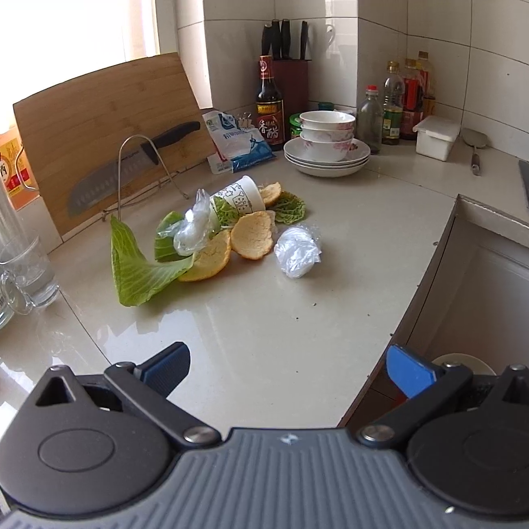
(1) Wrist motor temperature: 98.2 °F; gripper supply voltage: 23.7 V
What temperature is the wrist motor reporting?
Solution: 98.2 °F
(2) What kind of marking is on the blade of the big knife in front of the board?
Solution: The blade has a row of small dimples along it.
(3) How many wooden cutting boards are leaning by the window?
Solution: Just one
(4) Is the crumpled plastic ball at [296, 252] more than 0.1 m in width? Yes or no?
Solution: No.
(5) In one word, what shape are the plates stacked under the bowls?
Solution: Round
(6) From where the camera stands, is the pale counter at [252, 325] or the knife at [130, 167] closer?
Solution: pale counter
